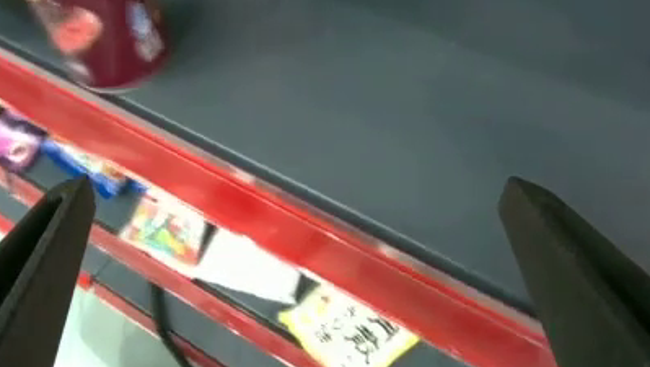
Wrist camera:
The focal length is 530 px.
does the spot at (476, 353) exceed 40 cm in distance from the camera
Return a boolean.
false

